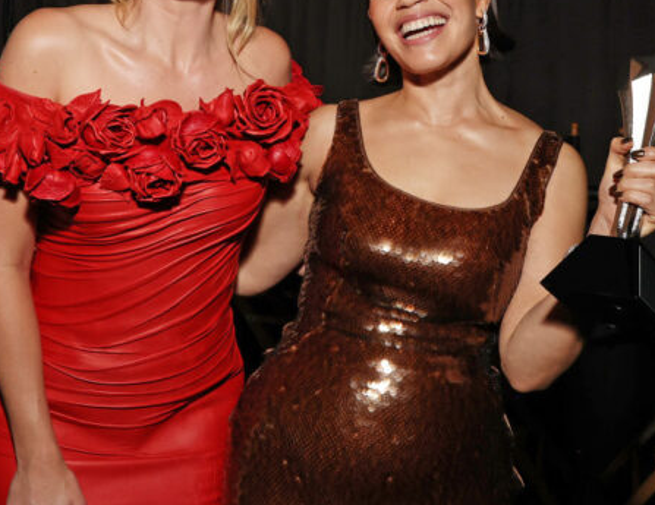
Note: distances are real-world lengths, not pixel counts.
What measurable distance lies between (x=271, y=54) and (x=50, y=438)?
77 cm

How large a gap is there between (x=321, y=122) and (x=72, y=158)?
0.43 meters

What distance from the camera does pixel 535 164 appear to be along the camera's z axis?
1536 mm

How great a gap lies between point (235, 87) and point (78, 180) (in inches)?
13.0

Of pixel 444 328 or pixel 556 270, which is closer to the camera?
pixel 556 270

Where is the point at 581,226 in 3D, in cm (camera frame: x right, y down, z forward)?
(42, -4, 157)

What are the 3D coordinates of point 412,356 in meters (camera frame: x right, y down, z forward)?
(0.13, 0.16, 1.49)

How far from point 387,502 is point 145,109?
72 centimetres

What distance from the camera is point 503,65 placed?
4.22 m

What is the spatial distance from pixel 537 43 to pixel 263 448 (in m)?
3.07

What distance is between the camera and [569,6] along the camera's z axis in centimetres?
411

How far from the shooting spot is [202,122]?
1537 millimetres

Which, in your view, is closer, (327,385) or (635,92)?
(635,92)

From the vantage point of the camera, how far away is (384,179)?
5.05 feet

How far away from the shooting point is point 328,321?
60.8 inches

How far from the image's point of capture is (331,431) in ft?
4.91

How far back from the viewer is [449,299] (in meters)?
1.49

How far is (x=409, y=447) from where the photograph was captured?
4.87 ft

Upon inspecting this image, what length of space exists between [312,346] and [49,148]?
1.68 ft

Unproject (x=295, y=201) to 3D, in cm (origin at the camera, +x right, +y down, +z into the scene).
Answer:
(-6, -9, 172)
